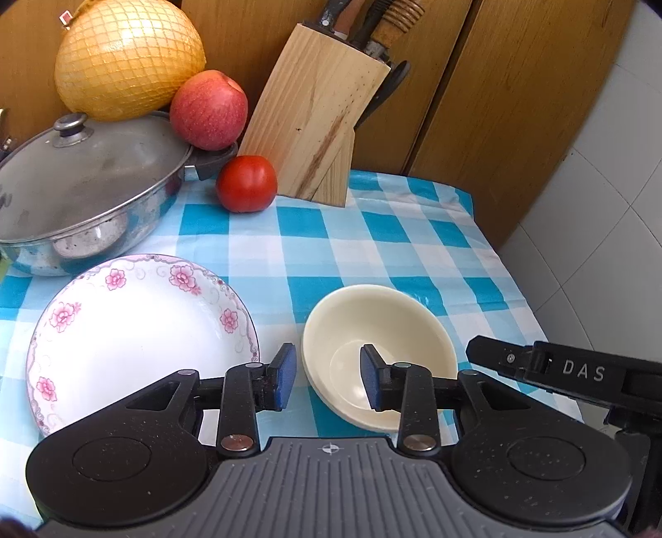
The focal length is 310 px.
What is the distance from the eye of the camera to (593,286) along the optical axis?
1.503 ft

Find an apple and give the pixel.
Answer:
(209, 109)

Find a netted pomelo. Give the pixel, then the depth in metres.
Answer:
(128, 57), 0.171 metres

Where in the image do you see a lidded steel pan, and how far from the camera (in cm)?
(82, 186), 27.6 cm

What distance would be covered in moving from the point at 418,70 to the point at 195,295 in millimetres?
408

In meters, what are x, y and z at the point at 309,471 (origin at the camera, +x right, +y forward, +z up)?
(-0.004, 0.052, -0.038)

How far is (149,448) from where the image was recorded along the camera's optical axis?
52mm

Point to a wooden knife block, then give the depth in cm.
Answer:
[318,120], 31.1 cm

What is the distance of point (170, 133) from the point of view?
283 millimetres

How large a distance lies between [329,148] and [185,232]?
188 millimetres

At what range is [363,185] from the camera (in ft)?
1.488

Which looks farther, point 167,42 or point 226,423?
point 167,42

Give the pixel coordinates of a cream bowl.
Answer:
(378, 343)

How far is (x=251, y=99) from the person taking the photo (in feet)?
1.143

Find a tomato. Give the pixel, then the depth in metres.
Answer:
[246, 183], 0.305 metres

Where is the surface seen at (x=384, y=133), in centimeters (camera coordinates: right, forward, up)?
(8.3, 43.3, 22.4)

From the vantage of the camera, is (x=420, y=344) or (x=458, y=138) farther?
(x=458, y=138)

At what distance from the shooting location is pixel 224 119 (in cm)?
24.7

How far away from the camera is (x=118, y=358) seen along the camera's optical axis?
0.196 meters

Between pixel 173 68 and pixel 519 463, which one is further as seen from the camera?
pixel 173 68

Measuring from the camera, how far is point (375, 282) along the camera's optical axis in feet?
1.060

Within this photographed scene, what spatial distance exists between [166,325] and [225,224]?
0.139 metres

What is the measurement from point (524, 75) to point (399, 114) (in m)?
0.241
